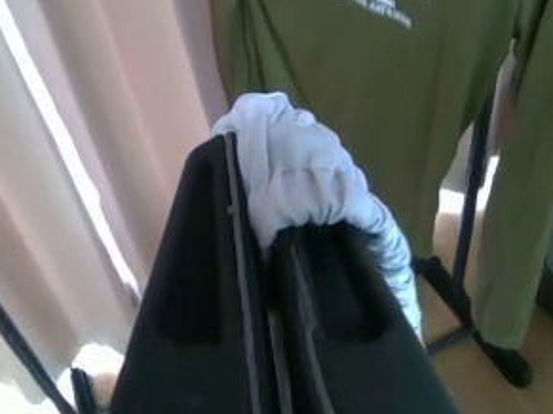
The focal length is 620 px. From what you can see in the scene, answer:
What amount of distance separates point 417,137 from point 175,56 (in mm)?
329

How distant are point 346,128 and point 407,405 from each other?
753 millimetres

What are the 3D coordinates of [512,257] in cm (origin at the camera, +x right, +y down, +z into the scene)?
(25.4, 5.4, 72.2)

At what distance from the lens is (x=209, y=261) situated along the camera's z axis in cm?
9.9

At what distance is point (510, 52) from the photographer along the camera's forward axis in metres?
0.602

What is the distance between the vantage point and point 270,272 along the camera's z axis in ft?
0.341

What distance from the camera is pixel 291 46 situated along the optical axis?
2.583 ft

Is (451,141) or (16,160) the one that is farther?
(16,160)

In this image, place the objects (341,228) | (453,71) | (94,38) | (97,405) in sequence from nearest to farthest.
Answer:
(341,228) → (453,71) → (94,38) → (97,405)

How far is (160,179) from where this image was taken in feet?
3.360

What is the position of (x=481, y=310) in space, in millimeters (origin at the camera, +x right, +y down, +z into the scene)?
(251, 128, 819)

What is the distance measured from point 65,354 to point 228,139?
118.8 centimetres

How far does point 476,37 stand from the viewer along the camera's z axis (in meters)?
0.597

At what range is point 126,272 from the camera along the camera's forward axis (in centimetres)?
105.9

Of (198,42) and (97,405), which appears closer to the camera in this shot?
(198,42)

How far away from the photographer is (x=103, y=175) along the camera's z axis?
2.887 feet

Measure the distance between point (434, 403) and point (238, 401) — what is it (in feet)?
0.079

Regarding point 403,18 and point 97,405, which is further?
point 97,405

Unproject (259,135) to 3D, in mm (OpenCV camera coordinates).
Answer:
(-4, -14, 121)

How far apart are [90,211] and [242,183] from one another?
33.43 inches

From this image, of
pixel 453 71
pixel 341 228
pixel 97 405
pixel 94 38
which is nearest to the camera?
pixel 341 228

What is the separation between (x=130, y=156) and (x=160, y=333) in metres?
0.875

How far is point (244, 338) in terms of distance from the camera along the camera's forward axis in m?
0.087
